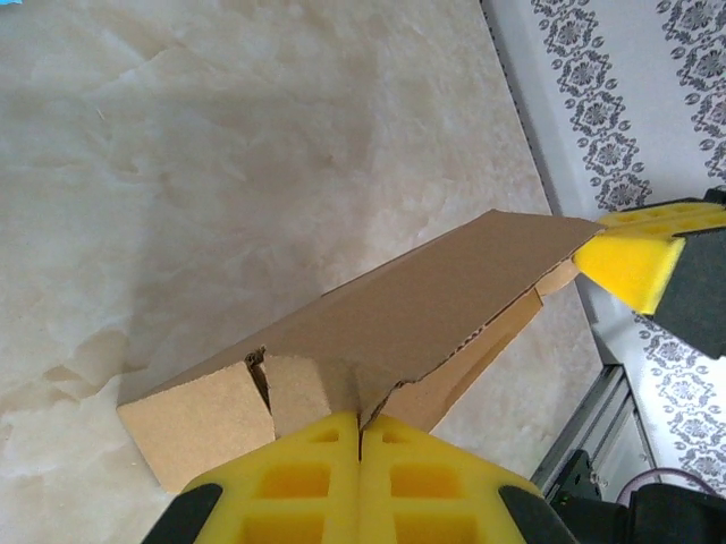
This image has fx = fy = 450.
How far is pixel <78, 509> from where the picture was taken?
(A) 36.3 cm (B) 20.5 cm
(B)

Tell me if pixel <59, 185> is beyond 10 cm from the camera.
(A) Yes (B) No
(A)

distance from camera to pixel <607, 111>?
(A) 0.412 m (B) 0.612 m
(B)

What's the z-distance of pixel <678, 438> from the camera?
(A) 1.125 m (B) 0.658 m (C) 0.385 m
(B)

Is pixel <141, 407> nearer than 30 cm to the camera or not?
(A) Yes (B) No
(A)

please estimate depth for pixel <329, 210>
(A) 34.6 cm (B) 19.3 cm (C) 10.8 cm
(A)

